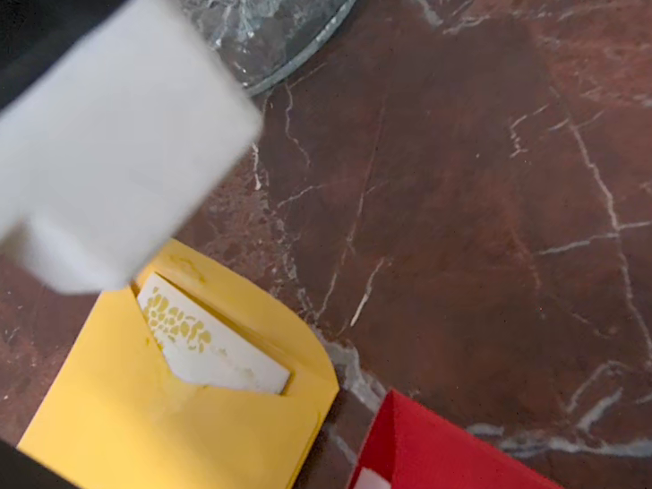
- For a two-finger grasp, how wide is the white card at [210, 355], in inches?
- 0.9 inches
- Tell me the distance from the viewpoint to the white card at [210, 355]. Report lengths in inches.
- 7.5 inches
